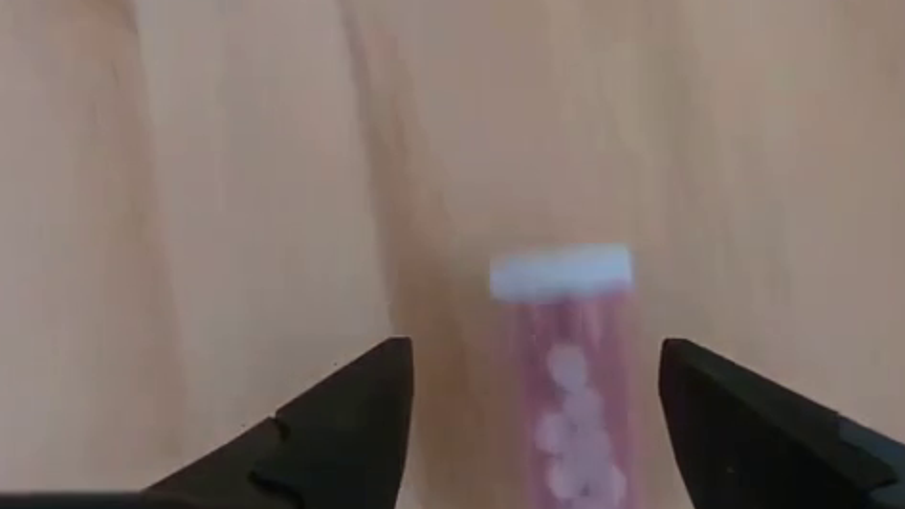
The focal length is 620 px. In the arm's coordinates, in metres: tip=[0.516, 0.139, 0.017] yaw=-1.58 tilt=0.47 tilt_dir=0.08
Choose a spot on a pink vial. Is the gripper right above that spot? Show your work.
Pink vial: pixel (571, 398)
Going straight down, the gripper lands at: (545, 353)
Error right in the picture ≈ 0.005 m
Error up in the picture ≈ -0.009 m
Picture right, in the arm's axes = (cos(yaw), sin(yaw)) = (cos(-1.58), sin(-1.58)) = (-0.009, -1.000)
Picture up, in the arm's axes = (-sin(yaw), cos(yaw)) = (1.000, -0.009)
Move = error right × picture right + error up × picture up = 0.005 × (-0.009, -1.000) + (-0.009) × (1.000, -0.009) = (-0.009, -0.005) m
New position = tip + move = (0.516, 0.139) + (-0.009, -0.005) = (0.507, 0.134) m
Length of the move = √((-0.009)² + (-0.005)²) = 0.010 m
Lined up (within 0.02 m)? 0.010 < 0.02, so yes
